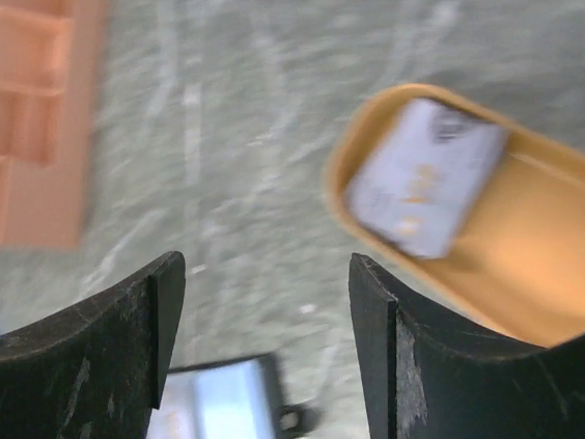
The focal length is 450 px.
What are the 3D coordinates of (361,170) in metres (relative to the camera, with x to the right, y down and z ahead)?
(0.047, -0.034, 0.311)

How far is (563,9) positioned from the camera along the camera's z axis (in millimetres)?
282

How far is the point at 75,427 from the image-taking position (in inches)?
2.90

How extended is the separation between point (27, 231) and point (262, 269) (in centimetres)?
24.5

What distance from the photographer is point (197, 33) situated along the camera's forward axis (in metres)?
0.431

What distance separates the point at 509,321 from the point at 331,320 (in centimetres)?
12.1

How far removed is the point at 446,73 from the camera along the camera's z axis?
313 mm

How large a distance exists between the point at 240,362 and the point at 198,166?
177 millimetres

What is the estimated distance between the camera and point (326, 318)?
1.111 feet

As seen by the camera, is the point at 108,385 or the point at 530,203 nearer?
the point at 108,385

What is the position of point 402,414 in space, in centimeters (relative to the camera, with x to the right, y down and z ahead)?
(2.0, 3.6, 8.5)

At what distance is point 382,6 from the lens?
0.341 meters

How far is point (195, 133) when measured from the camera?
0.420 meters

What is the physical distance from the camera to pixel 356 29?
350 mm

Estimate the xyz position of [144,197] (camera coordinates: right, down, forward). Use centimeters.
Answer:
(-14.7, -2.2, 44.3)

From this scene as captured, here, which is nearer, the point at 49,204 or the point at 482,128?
the point at 482,128

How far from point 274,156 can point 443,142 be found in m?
0.146

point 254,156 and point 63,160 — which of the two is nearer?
point 254,156

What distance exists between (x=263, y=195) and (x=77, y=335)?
0.976ft

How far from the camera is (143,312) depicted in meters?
0.111

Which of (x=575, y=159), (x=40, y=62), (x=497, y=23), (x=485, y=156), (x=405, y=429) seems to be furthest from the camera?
(x=40, y=62)

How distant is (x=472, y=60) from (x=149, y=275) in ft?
0.897

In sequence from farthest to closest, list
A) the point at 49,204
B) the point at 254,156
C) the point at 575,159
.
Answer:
the point at 49,204, the point at 254,156, the point at 575,159
